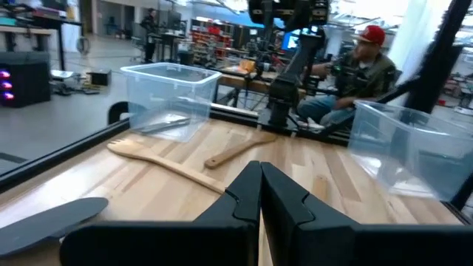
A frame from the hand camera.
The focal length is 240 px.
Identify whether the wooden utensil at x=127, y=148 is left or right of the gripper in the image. left
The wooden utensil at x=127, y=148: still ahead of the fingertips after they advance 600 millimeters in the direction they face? no
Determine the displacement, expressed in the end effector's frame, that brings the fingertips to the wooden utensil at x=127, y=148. left: 219 millimeters, down: 120 millimeters, forward: 315 millimeters
